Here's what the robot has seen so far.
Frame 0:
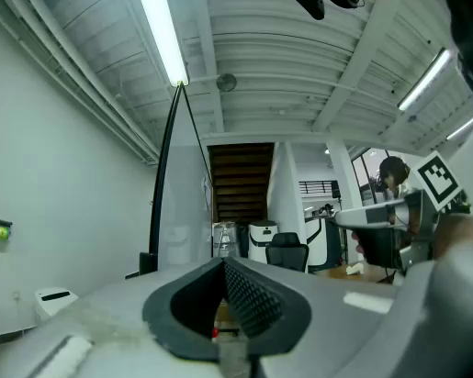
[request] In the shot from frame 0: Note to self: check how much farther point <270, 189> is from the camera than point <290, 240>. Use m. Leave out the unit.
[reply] 1.63
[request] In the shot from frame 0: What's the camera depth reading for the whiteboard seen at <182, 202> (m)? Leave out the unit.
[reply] 0.45
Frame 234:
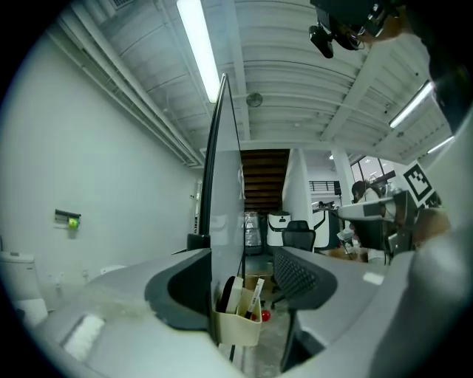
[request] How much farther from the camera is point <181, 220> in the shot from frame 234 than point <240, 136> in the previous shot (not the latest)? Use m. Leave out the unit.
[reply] 0.42
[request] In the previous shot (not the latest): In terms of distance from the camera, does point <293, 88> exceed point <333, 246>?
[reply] No
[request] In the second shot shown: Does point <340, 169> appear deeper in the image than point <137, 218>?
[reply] Yes
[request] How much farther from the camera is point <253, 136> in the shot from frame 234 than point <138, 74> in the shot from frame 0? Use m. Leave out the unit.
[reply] 1.03
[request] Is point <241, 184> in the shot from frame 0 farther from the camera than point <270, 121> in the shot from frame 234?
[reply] Yes
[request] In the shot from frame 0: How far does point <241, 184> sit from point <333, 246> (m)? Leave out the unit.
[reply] 2.10
